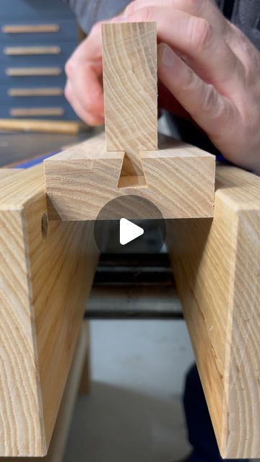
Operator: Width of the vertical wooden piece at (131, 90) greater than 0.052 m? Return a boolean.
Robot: False
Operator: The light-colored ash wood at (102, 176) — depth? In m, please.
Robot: 0.263
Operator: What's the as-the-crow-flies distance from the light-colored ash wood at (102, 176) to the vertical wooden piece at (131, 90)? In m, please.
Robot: 0.045
